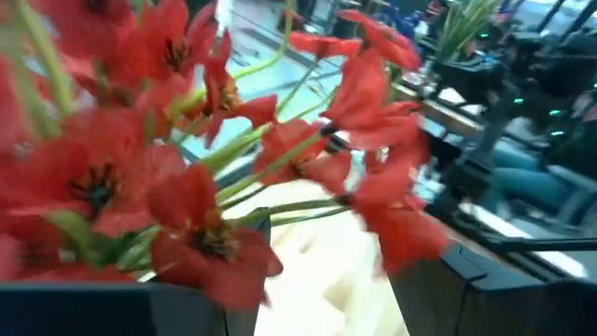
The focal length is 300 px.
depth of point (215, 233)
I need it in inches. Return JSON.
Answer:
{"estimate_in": 3.1}
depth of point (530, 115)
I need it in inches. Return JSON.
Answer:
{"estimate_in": 18.4}
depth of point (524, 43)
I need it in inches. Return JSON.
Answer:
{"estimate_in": 17.0}
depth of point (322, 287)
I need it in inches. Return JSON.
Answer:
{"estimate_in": 17.6}
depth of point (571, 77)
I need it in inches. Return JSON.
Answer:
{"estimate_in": 16.7}
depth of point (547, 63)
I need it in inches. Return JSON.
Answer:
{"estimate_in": 16.9}
